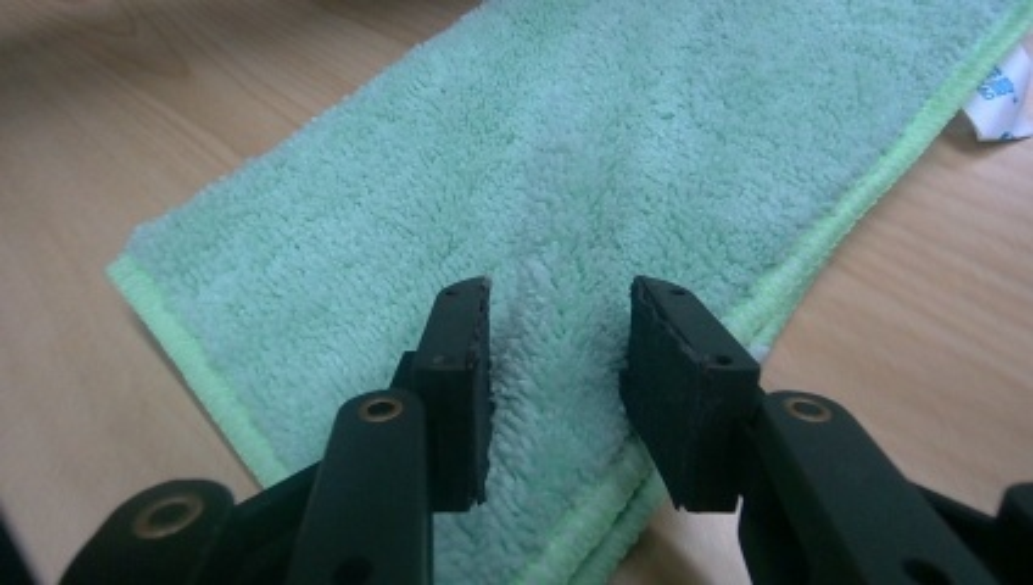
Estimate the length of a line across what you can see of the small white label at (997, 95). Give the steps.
Actual size ≈ 1.9 cm
Endpoints: (996, 67), (999, 140)
Size in pixels = √((999 - 996)² + (140 - 67)²) = 73 px
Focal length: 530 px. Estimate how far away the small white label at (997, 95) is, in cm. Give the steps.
Distance from the camera = focal length · actual size / size in pixels = 530 · 1.9 / 73 = 13.8 cm
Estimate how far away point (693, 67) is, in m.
0.15
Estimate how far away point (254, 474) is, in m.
0.09
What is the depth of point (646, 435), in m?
0.08
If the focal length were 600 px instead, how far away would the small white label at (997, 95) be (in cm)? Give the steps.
Distance from the camera = focal length · actual size / size in pixels = 600 · 1.9 / 73 = 15.6 cm
